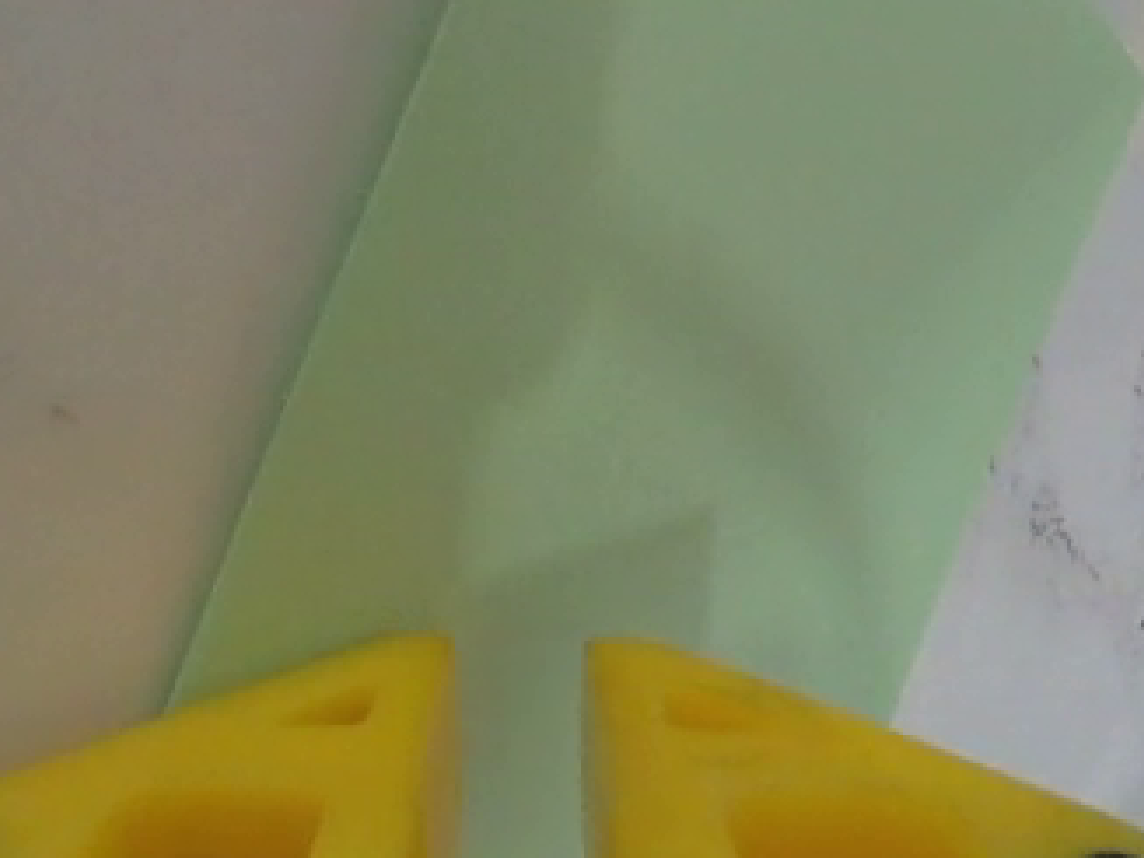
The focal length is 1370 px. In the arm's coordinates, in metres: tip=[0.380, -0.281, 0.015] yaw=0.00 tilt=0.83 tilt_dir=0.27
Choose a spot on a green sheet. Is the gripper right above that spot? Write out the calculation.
Green sheet: at (732, 208)
Where the gripper would land: (478, 683)
Gap right in the image ≈ 0.027 m
Gap up in the image ≈ 0.030 m
Image right, in the arm's axes = (cos(yaw), sin(yaw)) = (cos(0.00), sin(0.00)) = (1.000, 0.000)
Image up, in the arm's axes = (-sin(yaw), cos(yaw)) = (0.000, 1.000)
Move = gap right × image right + gap up × image up = 0.027 × (1.000, 0.000) + 0.030 × (0.000, 1.000) = (0.027, 0.030) m
Target = tip + move = (0.380, -0.281) + (0.027, 0.030) = (0.407, -0.251) m
Length of the move = √(0.027² + 0.030²) = 0.040 m
Lined up (within 0.02 m)? 0.040 ≥ 0.02, so no
